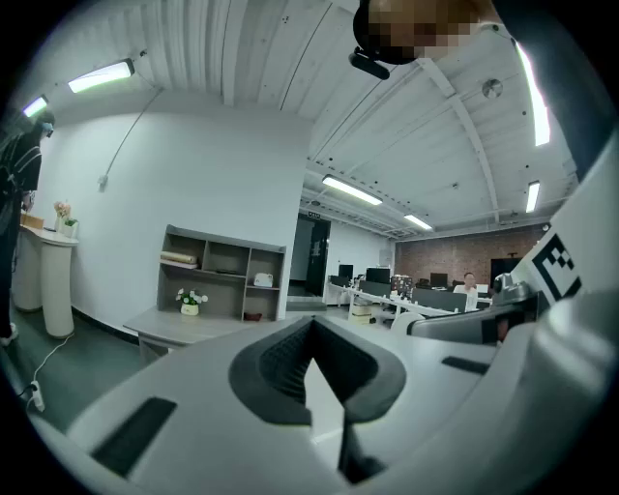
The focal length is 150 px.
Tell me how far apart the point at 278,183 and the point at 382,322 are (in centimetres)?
358.6

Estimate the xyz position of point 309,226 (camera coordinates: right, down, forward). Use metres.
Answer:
(-0.005, -0.663, 4.681)

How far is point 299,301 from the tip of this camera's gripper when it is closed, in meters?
3.95

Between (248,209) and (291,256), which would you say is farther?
(291,256)

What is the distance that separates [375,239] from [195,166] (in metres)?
5.32

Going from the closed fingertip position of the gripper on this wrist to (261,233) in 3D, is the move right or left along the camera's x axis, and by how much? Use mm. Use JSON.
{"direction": "left", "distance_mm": 385}

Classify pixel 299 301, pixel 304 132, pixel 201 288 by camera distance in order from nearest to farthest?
pixel 201 288 < pixel 304 132 < pixel 299 301

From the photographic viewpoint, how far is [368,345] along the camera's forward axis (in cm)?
6.0

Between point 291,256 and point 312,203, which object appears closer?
point 291,256

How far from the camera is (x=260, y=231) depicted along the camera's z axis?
1.09 meters

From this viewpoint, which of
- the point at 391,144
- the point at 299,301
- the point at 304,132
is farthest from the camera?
the point at 299,301

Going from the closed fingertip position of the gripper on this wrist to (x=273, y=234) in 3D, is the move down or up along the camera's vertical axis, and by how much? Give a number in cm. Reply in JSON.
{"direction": "up", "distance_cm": 15.4}

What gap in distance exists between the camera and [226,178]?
39.19 inches

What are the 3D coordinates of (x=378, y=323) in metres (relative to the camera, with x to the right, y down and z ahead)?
(1.584, 1.771, 2.963)

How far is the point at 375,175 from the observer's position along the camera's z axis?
232.8 cm

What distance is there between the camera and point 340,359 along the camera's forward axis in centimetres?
6.9

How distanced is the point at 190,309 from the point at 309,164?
2.31 meters

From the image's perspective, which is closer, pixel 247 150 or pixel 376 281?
pixel 247 150

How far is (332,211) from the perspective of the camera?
13.000 feet

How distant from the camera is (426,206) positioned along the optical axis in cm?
295.8

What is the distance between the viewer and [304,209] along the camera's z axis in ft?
11.62

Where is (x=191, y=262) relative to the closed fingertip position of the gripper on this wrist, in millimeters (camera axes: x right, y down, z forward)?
(-762, 45, 669)

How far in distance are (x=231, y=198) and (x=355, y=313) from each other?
3.14 meters

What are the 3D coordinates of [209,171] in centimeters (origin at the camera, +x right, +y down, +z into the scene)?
(-79.3, -59.6, 93.7)

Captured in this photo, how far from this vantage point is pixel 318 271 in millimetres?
4275

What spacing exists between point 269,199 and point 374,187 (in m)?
2.42

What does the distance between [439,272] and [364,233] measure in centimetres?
284.8
